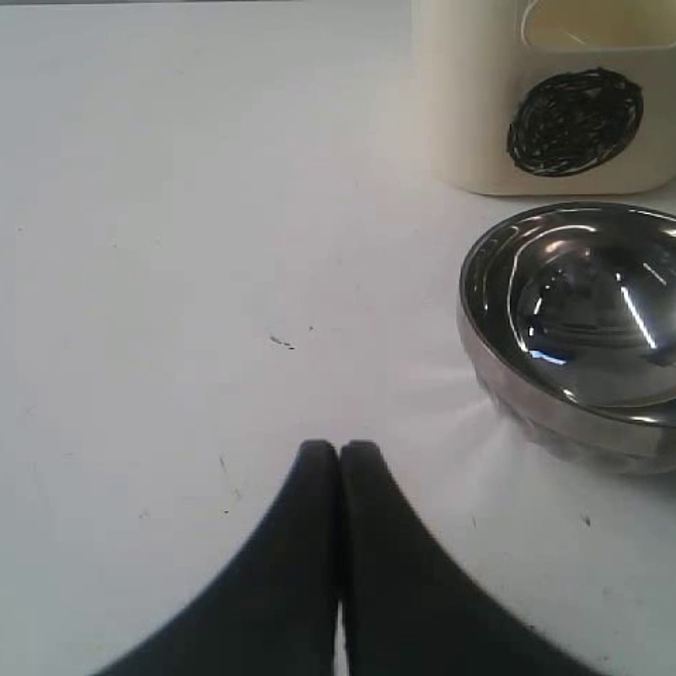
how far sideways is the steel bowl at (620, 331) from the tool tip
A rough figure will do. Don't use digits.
right eleven centimetres
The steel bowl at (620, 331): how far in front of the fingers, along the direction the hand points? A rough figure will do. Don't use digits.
fourteen centimetres
